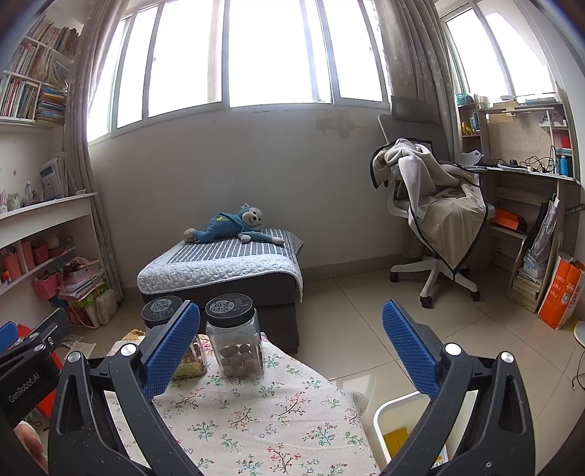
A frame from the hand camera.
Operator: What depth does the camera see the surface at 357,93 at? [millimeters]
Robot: Roughly 1171 millimetres
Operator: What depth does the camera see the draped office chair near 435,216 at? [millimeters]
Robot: Roughly 790 millimetres
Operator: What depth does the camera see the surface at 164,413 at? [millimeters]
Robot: Roughly 279 millimetres
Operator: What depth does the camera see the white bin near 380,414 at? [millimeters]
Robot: Roughly 476 millimetres
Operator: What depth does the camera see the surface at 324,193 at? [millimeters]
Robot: Roughly 1265 millimetres
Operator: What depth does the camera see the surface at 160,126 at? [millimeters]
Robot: Roughly 1010 millimetres
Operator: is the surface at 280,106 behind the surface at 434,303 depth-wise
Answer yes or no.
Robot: Yes
